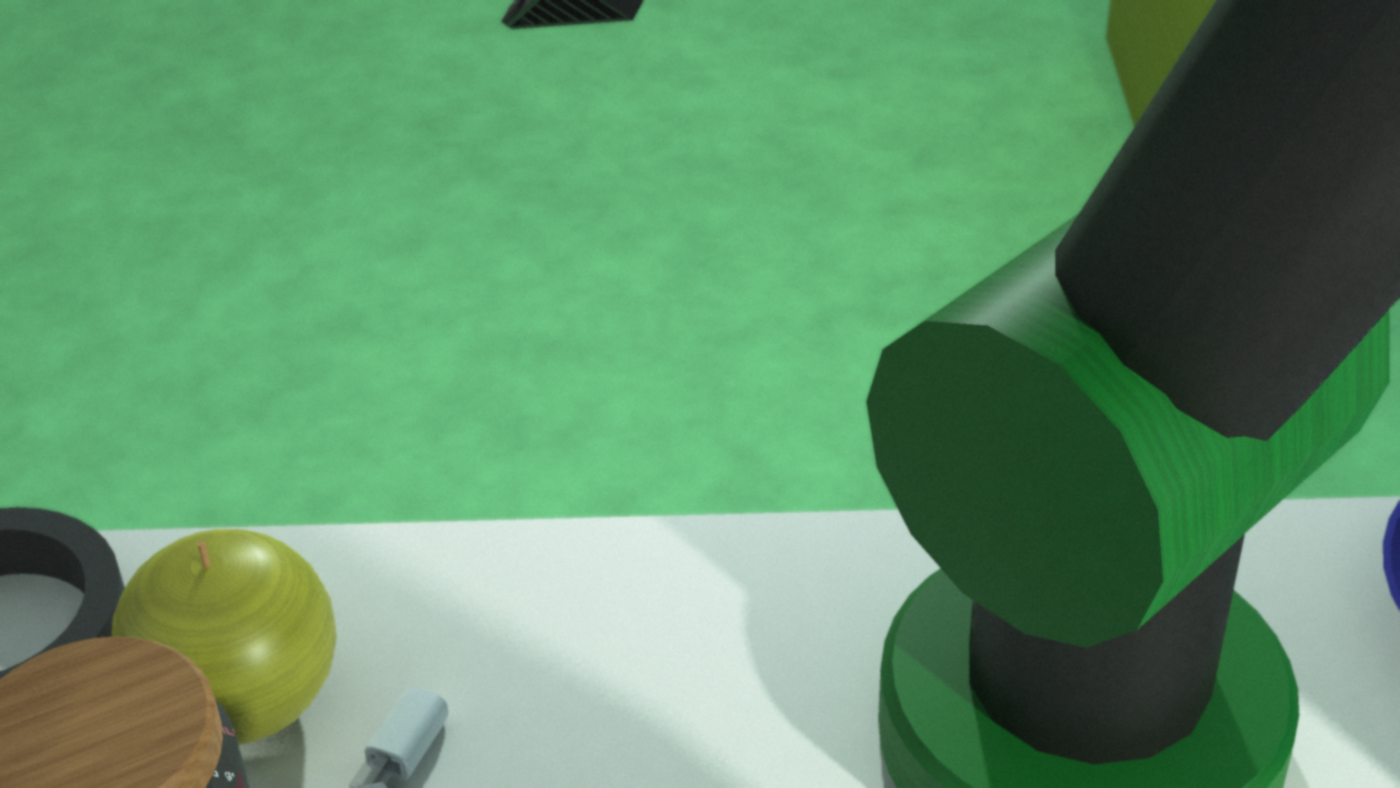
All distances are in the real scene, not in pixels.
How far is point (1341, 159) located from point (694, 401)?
170.8 centimetres

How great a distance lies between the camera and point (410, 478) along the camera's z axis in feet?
6.85

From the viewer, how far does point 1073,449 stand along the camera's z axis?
555 millimetres

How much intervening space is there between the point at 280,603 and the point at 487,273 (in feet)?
5.50

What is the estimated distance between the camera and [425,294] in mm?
2325

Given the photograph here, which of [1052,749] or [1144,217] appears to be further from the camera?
[1052,749]

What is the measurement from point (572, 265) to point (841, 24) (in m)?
0.63

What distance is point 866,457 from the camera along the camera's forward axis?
2095mm

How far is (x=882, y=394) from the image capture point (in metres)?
0.60

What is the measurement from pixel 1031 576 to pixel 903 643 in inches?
4.63

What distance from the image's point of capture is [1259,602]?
0.76 metres

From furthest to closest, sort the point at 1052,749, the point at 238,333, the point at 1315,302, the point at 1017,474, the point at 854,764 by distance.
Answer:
the point at 238,333 → the point at 854,764 → the point at 1052,749 → the point at 1017,474 → the point at 1315,302

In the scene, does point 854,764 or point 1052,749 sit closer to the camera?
point 1052,749

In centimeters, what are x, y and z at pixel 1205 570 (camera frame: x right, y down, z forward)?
(15.2, 5.3, 61.6)

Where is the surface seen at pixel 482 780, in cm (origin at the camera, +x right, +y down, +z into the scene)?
(-7.5, 13.4, 70.9)

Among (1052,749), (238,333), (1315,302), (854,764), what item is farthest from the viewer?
(238,333)

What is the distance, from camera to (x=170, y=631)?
68.0 cm

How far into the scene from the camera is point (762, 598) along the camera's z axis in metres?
0.77

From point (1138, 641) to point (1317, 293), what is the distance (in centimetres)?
15.9

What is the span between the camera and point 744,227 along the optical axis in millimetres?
2408

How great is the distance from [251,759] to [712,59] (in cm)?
206.9

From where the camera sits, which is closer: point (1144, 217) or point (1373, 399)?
point (1144, 217)

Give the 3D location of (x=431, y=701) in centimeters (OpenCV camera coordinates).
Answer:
(-9.4, 10.8, 71.9)
